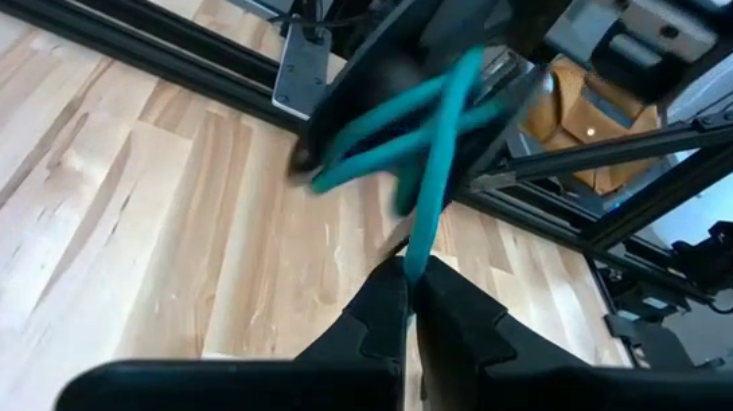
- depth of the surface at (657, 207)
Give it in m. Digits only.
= 0.507
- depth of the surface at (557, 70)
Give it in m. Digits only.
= 1.341
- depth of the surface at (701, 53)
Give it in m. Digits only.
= 0.155
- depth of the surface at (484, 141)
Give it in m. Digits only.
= 0.114
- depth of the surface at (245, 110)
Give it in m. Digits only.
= 0.394
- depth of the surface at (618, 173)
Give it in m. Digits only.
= 1.407
